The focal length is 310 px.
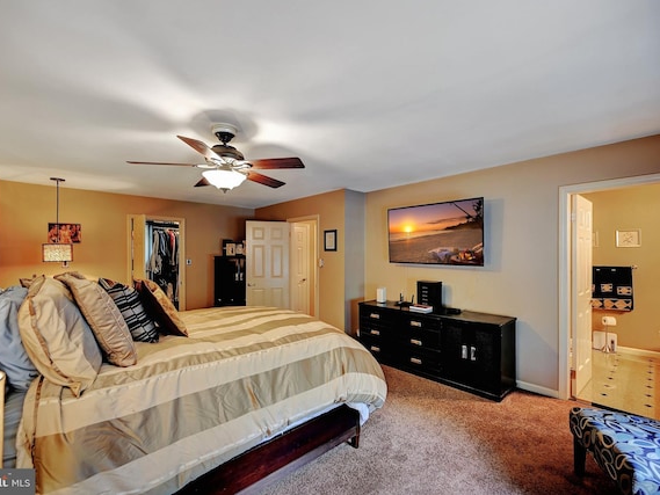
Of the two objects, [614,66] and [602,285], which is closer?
[614,66]

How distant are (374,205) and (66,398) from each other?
402cm

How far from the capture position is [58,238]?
4.30 metres

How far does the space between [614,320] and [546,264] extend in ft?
7.00

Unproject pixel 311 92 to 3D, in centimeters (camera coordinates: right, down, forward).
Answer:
(-11, -92, 181)

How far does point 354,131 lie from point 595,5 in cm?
147

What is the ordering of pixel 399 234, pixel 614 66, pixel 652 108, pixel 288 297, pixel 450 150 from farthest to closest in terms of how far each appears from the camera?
pixel 288 297 → pixel 399 234 → pixel 450 150 → pixel 652 108 → pixel 614 66

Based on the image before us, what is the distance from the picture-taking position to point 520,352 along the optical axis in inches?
126

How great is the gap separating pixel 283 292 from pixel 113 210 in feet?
9.92

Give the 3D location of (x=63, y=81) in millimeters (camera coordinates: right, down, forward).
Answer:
(-1479, -918, 1672)

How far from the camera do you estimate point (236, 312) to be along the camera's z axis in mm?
2829

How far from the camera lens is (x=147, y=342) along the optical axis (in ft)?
6.19

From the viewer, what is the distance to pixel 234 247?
5.94 metres

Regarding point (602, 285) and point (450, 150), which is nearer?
point (450, 150)

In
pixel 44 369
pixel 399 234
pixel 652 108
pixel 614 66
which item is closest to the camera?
pixel 44 369

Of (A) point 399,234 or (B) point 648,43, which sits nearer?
(B) point 648,43

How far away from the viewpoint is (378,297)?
418 centimetres

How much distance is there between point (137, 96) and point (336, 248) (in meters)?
3.17

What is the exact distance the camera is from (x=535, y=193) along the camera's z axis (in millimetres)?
3110

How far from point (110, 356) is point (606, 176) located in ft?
12.8

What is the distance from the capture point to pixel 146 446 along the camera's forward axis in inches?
52.6

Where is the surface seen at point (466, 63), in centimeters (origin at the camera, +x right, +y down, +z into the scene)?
(69, -94, 156)

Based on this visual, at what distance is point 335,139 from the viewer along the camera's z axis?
2.58 m
